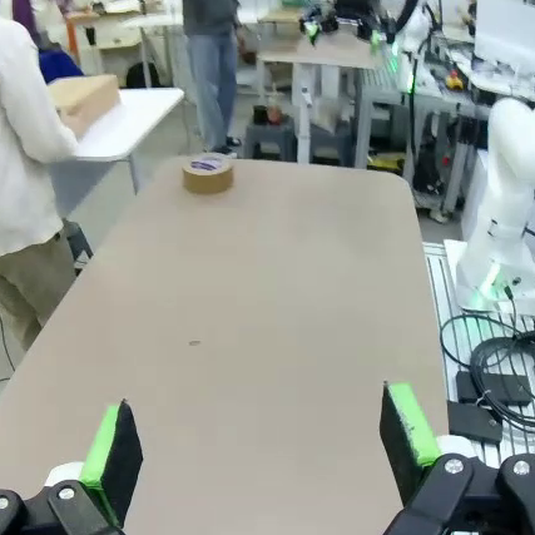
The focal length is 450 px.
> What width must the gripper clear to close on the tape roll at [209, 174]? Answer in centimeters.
about 10.5 centimeters
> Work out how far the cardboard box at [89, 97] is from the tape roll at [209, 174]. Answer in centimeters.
about 64.4 centimeters
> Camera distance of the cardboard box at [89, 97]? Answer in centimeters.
about 132.7 centimeters
